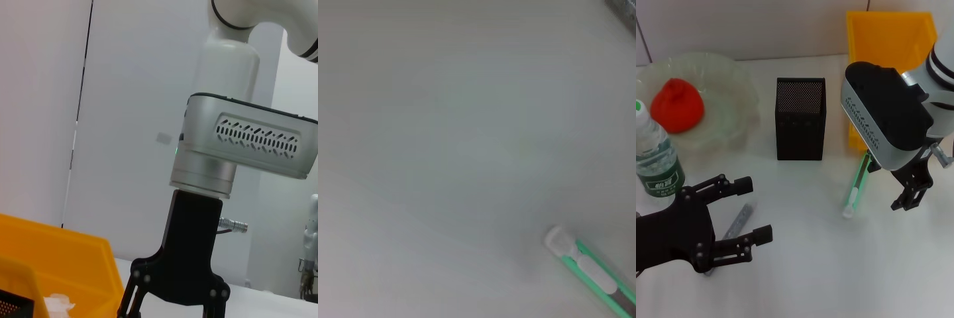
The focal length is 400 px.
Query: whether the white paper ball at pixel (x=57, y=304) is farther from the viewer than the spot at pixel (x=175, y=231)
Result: yes
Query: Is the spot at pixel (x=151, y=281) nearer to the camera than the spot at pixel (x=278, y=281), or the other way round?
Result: the spot at pixel (x=151, y=281)
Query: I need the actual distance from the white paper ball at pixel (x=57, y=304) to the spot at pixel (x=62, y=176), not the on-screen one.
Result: about 432 millimetres
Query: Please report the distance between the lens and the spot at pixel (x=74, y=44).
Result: about 825 millimetres
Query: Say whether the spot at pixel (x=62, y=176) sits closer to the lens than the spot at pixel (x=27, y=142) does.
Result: no
